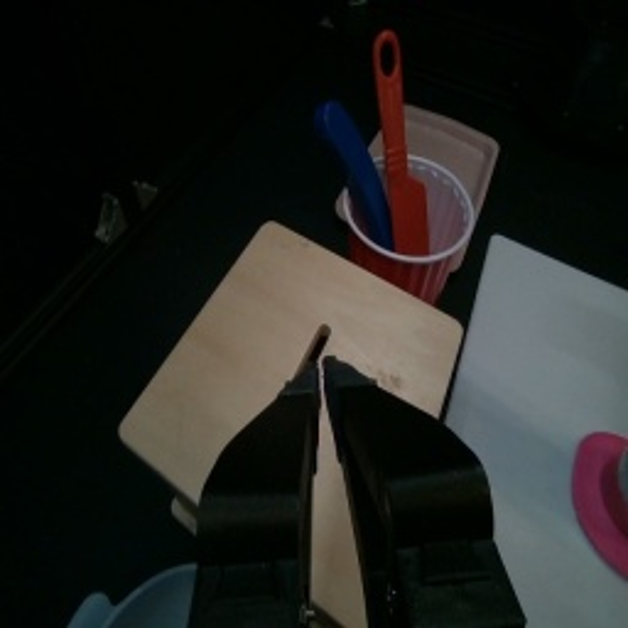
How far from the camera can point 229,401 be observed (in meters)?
0.21

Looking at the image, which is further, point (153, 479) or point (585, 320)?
point (585, 320)

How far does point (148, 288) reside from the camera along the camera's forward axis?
15.27 inches

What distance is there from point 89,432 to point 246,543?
0.991 feet

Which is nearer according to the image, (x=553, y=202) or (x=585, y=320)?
(x=585, y=320)

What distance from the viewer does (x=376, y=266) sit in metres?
0.27

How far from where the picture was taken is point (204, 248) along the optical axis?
41.6 cm

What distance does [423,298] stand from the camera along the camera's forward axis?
0.29m

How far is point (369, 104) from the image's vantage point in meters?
0.56

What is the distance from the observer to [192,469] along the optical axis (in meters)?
0.19

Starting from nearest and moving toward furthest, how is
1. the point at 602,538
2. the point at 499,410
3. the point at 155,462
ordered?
1. the point at 155,462
2. the point at 602,538
3. the point at 499,410

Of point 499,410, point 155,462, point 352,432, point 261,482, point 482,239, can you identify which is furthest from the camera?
point 482,239

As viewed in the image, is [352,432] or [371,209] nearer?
[352,432]

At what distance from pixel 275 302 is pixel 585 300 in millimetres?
325

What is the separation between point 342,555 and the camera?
175 millimetres

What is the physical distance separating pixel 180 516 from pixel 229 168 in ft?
1.07

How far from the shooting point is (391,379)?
21.4 centimetres

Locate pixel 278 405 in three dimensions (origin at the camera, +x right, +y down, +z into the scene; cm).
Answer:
(-1.0, 1.8, 10.5)

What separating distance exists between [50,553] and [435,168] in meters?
0.36

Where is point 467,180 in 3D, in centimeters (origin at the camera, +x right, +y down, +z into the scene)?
(18.8, -13.0, 47.5)

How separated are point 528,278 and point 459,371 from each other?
12.5 cm

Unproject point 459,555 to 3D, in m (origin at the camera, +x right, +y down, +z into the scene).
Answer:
(0.026, 0.033, 0.070)

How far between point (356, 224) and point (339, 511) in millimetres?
168
